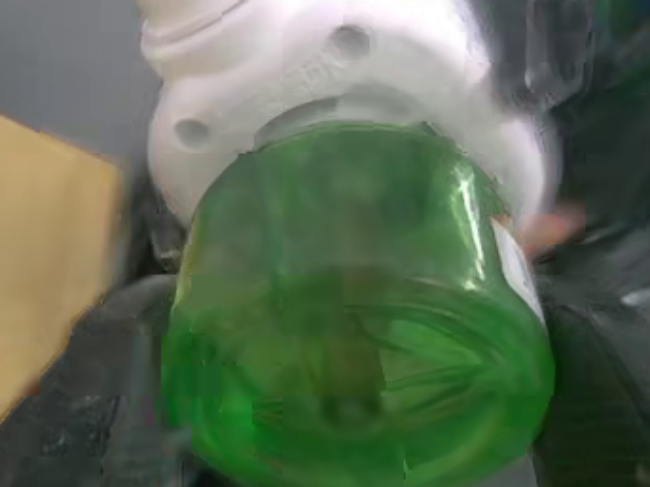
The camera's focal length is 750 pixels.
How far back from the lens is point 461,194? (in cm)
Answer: 8.9 cm.
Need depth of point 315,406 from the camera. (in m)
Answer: The depth is 0.082 m.
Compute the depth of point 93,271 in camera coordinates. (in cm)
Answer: Approximately 41.8 cm.
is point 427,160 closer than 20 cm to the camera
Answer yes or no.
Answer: Yes.
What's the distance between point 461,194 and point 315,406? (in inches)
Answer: My estimate is 1.2 in.
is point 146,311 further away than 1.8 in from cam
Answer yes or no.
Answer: Yes.
